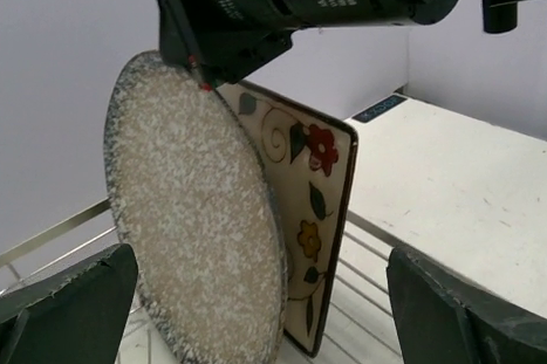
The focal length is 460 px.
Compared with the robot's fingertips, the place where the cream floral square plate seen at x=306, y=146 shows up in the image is higher.
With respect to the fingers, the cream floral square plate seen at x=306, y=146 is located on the right.
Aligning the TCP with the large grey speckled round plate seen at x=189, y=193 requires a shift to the left.
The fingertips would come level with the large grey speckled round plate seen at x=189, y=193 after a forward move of 16 centimeters.
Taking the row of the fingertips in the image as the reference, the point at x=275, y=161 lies above it.
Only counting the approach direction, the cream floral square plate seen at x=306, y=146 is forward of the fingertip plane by 18 centimeters.
